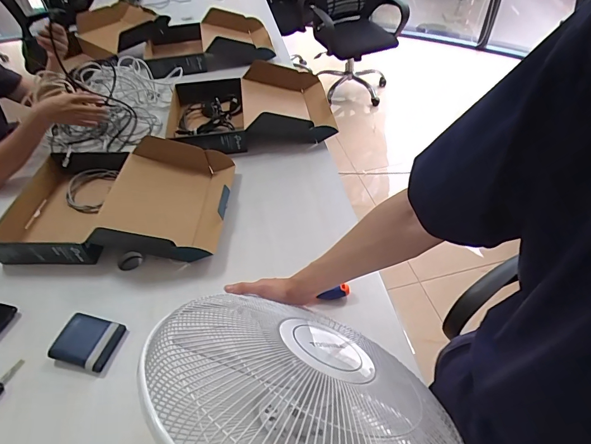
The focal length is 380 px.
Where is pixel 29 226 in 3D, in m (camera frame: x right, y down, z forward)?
(-0.654, 0.010, 0.928)

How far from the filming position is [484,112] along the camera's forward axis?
360 millimetres

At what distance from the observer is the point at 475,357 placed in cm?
46.5

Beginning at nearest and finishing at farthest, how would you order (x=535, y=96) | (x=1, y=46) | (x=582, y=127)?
(x=582, y=127) < (x=535, y=96) < (x=1, y=46)

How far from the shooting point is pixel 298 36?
224.1 cm

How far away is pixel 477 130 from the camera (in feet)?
1.182

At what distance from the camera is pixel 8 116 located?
118.2 centimetres

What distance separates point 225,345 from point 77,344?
1.182ft

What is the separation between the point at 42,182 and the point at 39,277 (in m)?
0.294

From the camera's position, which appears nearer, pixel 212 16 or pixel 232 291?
pixel 232 291

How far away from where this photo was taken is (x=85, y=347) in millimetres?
707

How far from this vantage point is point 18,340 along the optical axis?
0.735m

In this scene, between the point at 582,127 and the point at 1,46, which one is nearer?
the point at 582,127

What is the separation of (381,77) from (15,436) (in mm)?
2487

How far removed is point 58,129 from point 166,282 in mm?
629

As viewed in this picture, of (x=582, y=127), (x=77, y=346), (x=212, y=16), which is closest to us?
(x=582, y=127)

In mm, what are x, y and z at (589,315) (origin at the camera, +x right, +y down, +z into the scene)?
(203, 64, 260)

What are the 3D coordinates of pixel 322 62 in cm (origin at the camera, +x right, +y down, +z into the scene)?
(15.7, -94.1, 223.3)

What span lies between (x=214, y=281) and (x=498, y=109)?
0.675 meters

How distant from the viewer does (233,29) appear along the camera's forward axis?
135.8 centimetres

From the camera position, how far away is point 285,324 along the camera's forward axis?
531 mm

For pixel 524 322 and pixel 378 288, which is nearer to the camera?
pixel 524 322

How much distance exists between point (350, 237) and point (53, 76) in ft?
3.433
